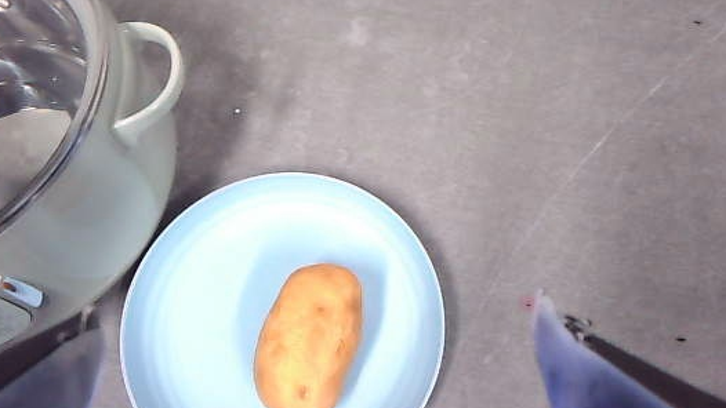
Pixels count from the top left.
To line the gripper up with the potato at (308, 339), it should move 1 centimeter left and 12 centimeters down.
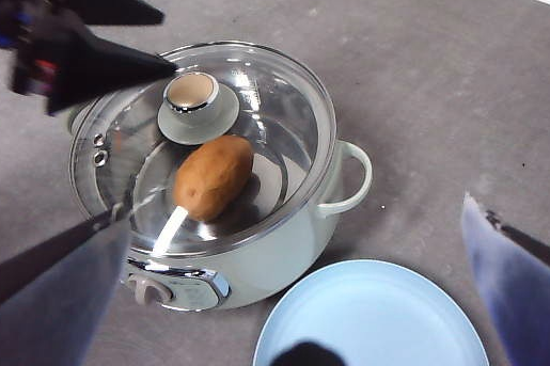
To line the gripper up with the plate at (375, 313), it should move 7 centimeters right and 26 centimeters down.
